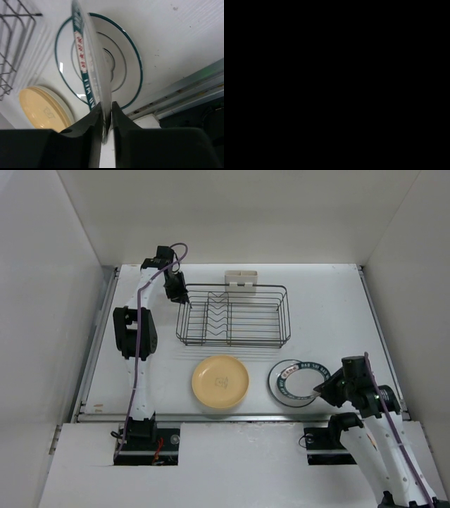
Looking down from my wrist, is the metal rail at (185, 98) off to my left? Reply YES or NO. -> NO
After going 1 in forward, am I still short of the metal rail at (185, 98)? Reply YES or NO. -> YES
